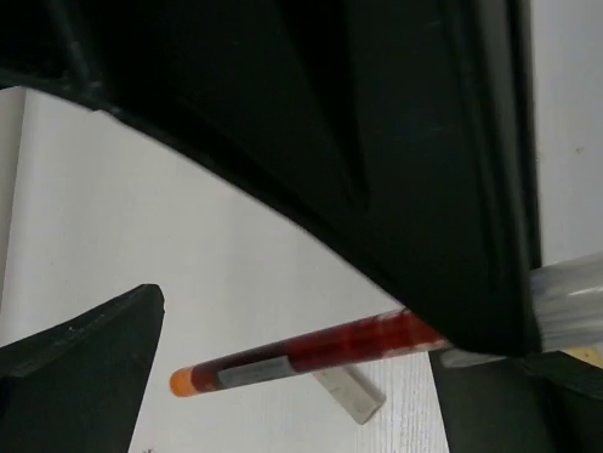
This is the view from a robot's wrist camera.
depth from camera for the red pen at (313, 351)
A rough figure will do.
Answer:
~12 cm
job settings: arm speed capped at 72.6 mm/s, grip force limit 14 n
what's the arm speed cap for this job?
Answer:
the arm speed is capped at 72.6 mm/s.
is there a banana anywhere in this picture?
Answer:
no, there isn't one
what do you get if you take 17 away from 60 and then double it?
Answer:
you get 86.
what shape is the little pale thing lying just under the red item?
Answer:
a small rectangular block
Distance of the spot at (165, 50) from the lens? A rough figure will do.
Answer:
~7 cm
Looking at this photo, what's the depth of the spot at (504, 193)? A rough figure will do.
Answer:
~6 cm
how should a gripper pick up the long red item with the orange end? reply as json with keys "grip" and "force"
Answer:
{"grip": "across its narrow width, near the middle", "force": "gentle but firm enough that it doesn't roll"}
